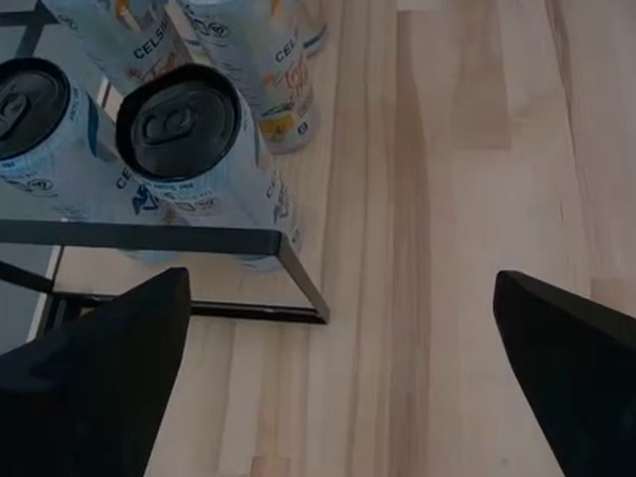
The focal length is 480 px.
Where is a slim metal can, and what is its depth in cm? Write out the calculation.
Location: (191, 146)
Endpoints: (159, 196), (263, 145)
Size in the image = √((263 − 159)² + (196 − 145)²) = 116 px
Physical size ≈ 5.0 cm
Distance = focal length × physical size / size in the image = 480 × 5.0 / 116 = 20.7 cm
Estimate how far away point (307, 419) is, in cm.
33.0
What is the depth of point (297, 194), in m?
0.35
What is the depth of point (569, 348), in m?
0.08
